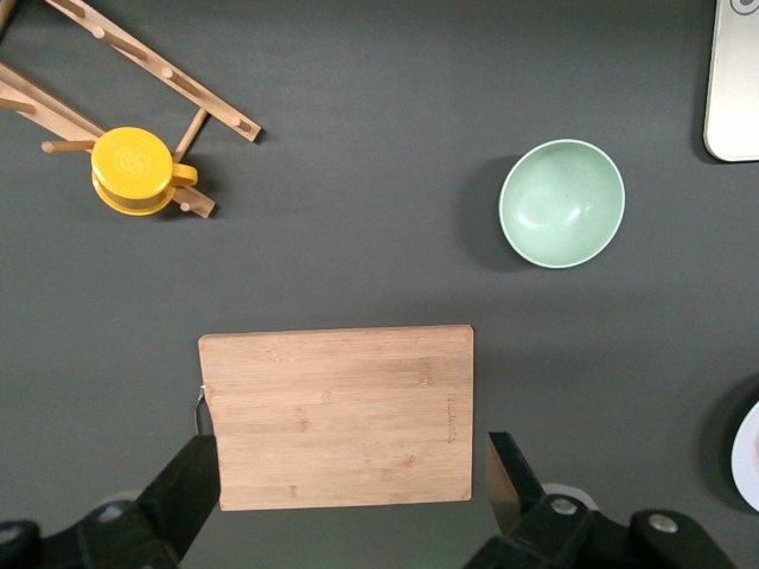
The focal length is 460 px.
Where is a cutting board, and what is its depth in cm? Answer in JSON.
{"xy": [330, 417], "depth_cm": 57.6}
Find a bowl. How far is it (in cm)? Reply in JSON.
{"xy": [562, 195], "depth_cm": 52.8}
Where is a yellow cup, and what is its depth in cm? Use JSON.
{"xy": [138, 177], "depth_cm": 42.2}
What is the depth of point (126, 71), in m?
0.497
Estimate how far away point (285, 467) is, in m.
0.590
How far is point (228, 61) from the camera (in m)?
0.498
